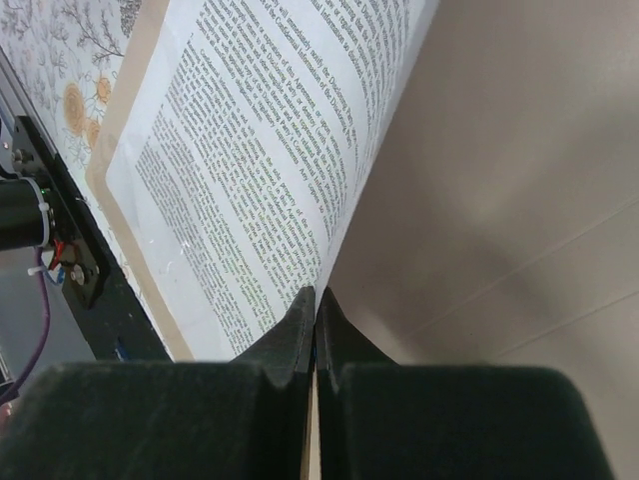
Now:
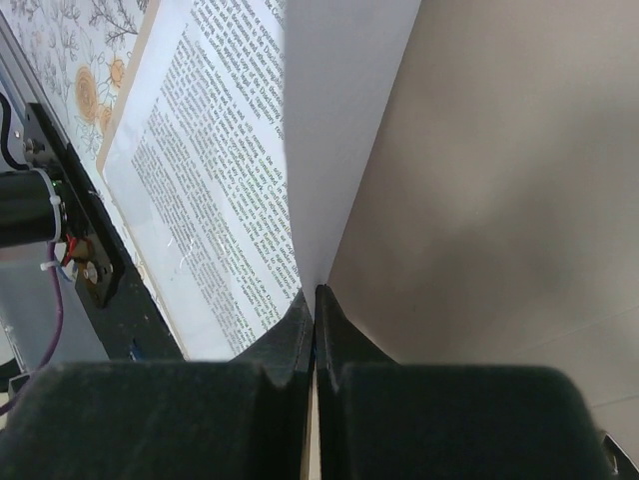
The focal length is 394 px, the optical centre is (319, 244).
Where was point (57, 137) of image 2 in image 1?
[45, 148]
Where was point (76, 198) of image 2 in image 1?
[64, 205]
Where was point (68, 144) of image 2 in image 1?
[56, 154]
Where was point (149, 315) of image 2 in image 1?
[133, 313]
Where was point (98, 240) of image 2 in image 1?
[85, 244]
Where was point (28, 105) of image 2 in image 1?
[17, 118]
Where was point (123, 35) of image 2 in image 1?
[108, 56]
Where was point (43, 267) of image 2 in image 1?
[30, 272]
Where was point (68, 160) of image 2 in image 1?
[56, 169]
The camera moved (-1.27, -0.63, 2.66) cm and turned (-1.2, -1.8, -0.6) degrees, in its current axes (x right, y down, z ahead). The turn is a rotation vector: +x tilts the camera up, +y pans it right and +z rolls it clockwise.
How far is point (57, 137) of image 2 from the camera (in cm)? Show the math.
In image 1: (45, 148)
Lens distortion: small
Without the rotation = (45, 148) rotated by (1.2, 1.8, 0.6) degrees = (63, 139)
Shift in x = 63 − 57 = 6 px, too small to triangulate
Estimated depth ≈ 34.0 cm
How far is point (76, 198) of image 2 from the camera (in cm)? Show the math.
In image 1: (64, 205)
Lens distortion: small
Without the rotation = (64, 205) rotated by (1.2, 1.8, 0.6) degrees = (81, 195)
Shift in x = 81 − 76 = 5 px, too small to triangulate
Estimated depth ≈ 32.5 cm
